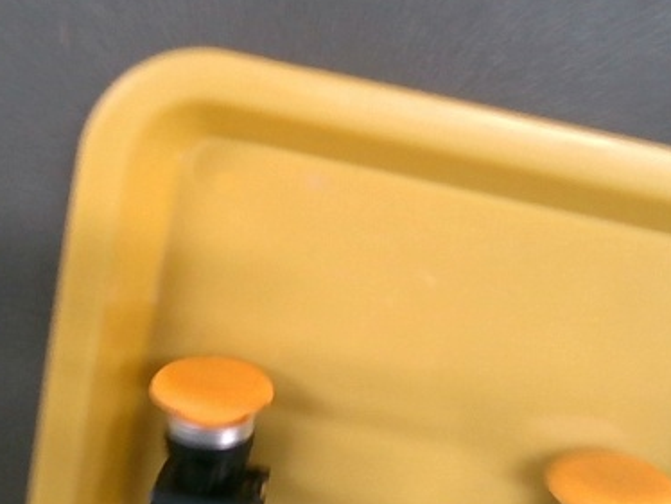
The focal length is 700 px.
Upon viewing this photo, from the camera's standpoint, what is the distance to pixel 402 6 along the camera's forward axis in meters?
0.229

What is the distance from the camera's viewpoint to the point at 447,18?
23.0 cm

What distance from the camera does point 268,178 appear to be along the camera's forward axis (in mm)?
234

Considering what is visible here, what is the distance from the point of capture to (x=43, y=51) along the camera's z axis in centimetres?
23.0

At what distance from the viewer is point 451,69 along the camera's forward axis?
23.2 centimetres

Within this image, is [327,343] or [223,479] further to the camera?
[327,343]

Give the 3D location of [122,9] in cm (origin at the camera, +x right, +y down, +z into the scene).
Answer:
(-7.1, -8.0, 22.8)

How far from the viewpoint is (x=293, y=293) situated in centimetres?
23.9

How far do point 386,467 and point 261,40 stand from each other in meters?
0.154

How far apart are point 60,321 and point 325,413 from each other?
9.7cm

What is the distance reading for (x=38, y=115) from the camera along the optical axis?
9.15 inches

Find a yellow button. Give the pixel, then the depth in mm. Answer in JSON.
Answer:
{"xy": [207, 467], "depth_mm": 216}

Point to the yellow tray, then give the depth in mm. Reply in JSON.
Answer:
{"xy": [408, 112], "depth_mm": 208}

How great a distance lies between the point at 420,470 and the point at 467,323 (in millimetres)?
56

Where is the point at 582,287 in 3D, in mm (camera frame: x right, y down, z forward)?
(82, 12, 240)

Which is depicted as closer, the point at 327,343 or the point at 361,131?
the point at 361,131

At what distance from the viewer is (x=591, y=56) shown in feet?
0.762

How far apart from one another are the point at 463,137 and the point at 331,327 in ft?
0.255
